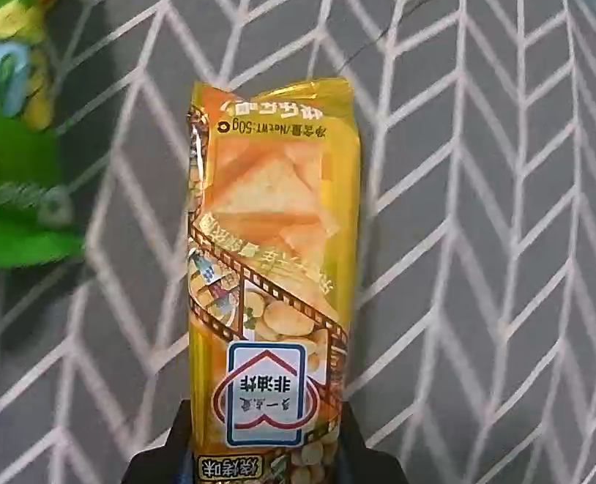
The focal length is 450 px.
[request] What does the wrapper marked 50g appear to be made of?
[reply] It appears to be made of thin, glossy plastic film.
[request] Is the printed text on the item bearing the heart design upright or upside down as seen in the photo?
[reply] The printed text appears upside down.
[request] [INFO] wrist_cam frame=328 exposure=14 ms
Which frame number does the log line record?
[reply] Frame 328
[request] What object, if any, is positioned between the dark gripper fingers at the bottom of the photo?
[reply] The lower end of a yellow and orange snack packet is between the gripper fingers.
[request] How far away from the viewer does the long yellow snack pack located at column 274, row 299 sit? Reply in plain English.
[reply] Approximately 3.8 inches.
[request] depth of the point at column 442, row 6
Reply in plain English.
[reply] Roughly 5.4 inches.
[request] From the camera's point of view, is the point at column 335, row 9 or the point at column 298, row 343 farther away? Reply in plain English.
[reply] The point at column 335, row 9 is deeper.
